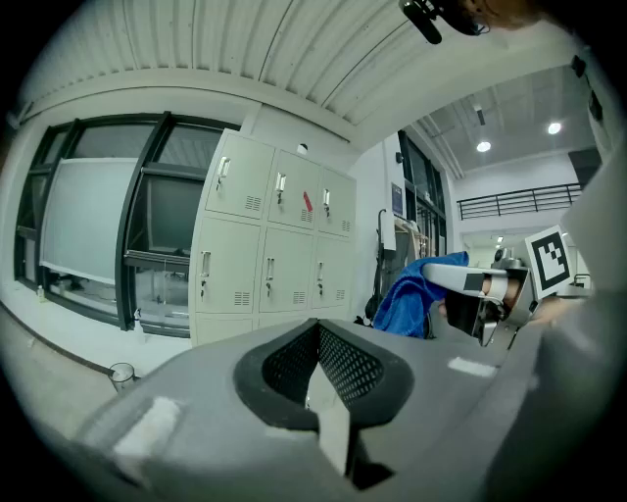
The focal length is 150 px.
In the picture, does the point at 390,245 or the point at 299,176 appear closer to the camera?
the point at 299,176

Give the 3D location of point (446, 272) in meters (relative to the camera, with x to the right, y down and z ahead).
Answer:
(0.162, 0.029, 0.147)

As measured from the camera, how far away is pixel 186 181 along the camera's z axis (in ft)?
3.468

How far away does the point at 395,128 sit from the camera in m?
1.237

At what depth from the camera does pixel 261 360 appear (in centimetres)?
5.8

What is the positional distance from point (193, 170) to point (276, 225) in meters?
1.184

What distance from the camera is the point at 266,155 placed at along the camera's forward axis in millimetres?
681

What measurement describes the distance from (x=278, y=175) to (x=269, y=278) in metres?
0.528

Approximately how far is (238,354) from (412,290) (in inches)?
7.66

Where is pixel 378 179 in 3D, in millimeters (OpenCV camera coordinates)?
(870, -943, 1837)

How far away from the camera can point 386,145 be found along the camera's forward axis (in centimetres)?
205.8

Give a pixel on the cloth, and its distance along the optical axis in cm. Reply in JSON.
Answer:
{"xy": [411, 295], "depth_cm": 16.5}

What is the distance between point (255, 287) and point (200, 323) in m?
0.297

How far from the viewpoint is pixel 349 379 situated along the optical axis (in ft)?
0.229

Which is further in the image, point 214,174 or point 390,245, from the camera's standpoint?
point 390,245

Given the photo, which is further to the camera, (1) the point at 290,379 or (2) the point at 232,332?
(2) the point at 232,332

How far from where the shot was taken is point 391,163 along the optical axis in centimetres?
207.8

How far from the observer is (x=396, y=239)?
1.508 m
